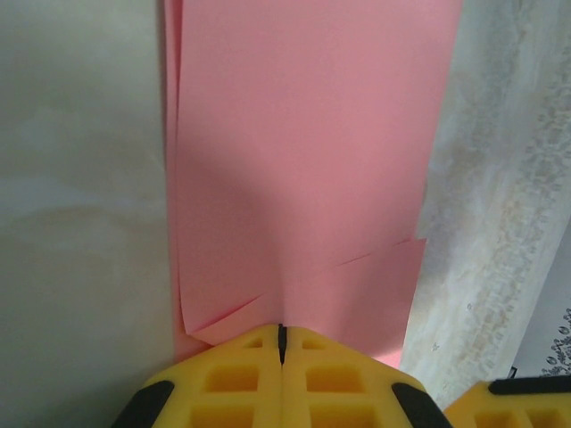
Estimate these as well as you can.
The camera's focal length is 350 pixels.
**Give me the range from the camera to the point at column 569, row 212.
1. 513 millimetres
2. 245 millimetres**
1

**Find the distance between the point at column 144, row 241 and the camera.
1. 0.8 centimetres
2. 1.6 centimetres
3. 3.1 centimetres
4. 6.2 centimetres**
4

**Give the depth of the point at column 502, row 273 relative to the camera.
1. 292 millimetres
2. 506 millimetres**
1

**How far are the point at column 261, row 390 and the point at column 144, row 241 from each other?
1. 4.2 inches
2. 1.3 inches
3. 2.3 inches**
2

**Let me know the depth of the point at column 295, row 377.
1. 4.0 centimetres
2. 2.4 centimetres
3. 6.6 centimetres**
3

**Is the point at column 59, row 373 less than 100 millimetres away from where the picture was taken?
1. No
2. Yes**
2

